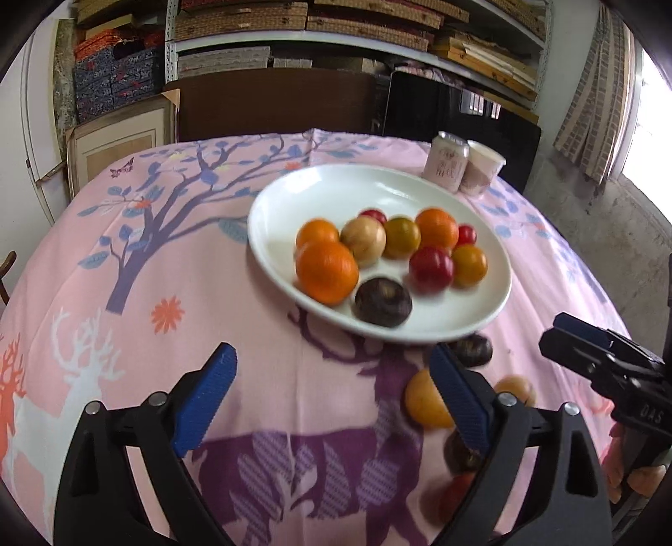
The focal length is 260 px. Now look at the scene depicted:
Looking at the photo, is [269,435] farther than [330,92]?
No

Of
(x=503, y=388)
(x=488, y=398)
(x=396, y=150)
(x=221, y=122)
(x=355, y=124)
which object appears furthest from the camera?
(x=355, y=124)

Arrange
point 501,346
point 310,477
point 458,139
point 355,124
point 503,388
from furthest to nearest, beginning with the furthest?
point 355,124, point 458,139, point 501,346, point 503,388, point 310,477

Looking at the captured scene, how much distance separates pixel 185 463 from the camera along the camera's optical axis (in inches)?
4.12

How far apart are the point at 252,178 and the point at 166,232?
0.148 meters

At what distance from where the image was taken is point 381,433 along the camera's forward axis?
0.136m

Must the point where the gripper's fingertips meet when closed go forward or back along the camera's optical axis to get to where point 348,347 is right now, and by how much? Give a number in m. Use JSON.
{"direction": "forward", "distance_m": 0.044}

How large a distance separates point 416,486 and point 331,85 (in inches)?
45.85

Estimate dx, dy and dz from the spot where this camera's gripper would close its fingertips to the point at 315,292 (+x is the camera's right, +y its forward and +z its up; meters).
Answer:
(-0.010, 0.032, 0.025)

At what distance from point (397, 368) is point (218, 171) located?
352mm

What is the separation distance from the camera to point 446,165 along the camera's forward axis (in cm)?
34.2

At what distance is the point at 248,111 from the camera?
85.0cm

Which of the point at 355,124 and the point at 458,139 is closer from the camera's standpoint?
the point at 458,139

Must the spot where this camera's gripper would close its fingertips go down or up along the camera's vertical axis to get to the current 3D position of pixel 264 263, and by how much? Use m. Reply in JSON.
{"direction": "up", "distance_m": 0.044}

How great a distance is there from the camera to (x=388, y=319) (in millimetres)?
166

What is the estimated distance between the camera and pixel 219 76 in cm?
72.4

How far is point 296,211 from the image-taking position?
26.0cm

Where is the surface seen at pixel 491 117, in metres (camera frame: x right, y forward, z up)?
(0.765, 0.888, 0.764)

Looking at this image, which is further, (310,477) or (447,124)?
(447,124)

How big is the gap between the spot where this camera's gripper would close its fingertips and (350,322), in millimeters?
22

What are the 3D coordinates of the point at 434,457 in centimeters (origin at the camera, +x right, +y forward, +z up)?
(6.4, 12.5, -11.4)

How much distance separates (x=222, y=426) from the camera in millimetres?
127

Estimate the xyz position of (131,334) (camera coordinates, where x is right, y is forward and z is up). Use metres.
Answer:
(-0.157, 0.154, -0.045)

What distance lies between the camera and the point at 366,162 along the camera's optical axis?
16.02 inches

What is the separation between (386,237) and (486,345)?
123mm

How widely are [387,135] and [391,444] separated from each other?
108.8cm

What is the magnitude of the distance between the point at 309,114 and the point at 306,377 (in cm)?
105.7
